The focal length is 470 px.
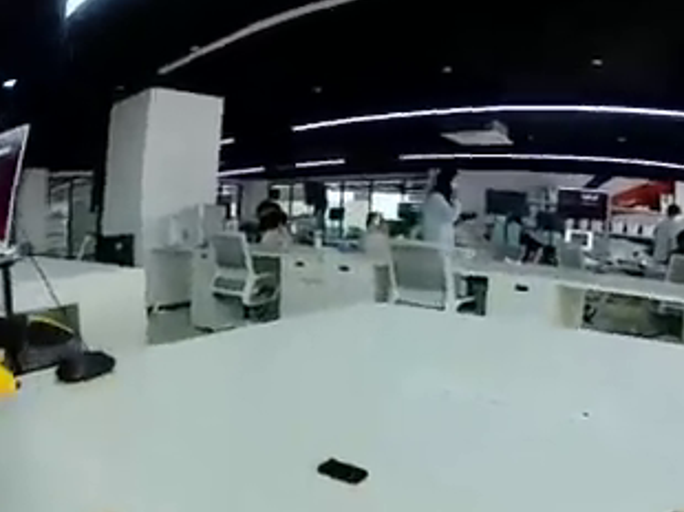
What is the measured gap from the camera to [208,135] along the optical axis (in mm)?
5306

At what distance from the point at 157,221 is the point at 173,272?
0.581 m

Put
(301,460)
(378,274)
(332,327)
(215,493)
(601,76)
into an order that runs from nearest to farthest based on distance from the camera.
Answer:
1. (215,493)
2. (301,460)
3. (332,327)
4. (378,274)
5. (601,76)

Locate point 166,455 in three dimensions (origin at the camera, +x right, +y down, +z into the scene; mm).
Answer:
(-178, 188, 408)

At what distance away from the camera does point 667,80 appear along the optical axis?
3154 millimetres

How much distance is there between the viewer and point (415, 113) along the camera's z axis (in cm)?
504.5

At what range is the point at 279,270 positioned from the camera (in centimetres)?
351.8

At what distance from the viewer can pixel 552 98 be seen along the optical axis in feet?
13.949

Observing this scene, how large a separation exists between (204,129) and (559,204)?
411.7cm

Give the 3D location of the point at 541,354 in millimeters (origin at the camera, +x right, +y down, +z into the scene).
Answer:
(414, 198, 893)

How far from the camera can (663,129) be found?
408.9cm

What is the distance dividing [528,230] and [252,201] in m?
3.283

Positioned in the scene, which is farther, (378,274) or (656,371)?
(378,274)

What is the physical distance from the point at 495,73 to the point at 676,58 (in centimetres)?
174.5

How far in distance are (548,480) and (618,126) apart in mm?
5133

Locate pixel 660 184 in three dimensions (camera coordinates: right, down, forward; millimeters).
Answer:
(3432, -926, 4241)

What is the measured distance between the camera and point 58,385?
57.6 cm

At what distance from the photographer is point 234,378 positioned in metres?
0.671

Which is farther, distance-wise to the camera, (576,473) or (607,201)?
(607,201)

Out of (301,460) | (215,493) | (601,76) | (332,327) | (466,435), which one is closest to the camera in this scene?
(215,493)

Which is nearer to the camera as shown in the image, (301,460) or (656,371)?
(301,460)

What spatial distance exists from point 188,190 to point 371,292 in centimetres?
307.0

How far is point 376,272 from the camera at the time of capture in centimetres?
298.4
